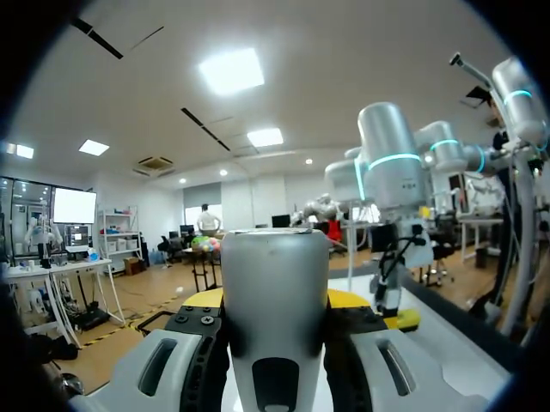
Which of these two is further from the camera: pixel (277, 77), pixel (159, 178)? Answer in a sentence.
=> Pixel (159, 178) is farther.
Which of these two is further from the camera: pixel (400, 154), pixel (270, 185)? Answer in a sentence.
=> Pixel (270, 185) is farther.
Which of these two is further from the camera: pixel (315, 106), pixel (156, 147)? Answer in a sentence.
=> Pixel (156, 147) is farther.
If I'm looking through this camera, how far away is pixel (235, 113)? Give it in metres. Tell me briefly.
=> 2.36m or so.
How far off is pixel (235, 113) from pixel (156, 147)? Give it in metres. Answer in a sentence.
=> I'd say 1.74m.
